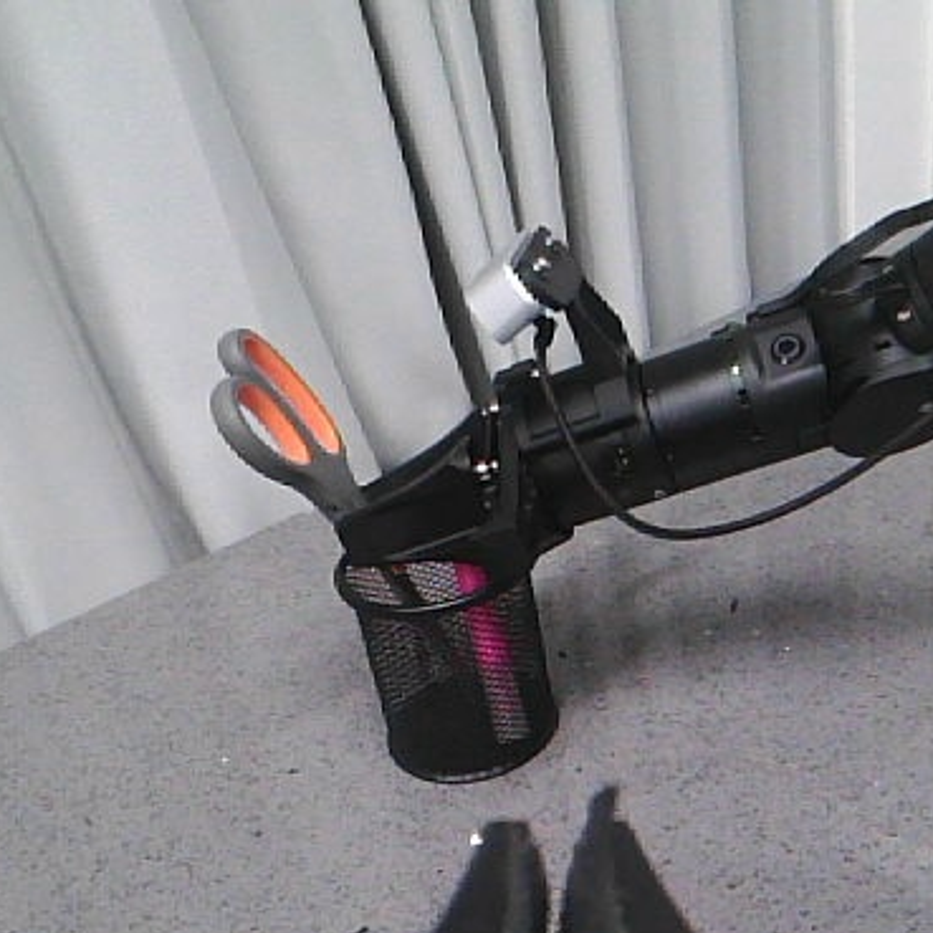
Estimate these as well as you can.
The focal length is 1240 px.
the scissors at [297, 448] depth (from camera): 49.6 cm
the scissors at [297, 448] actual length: 7.9 cm
